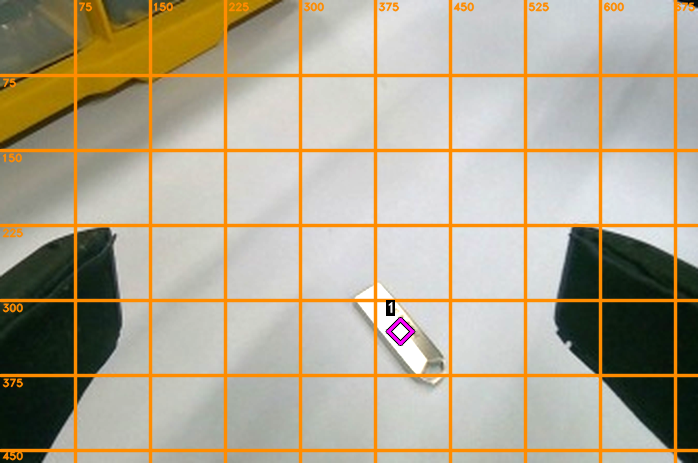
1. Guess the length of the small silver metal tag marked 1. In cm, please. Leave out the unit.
3.8
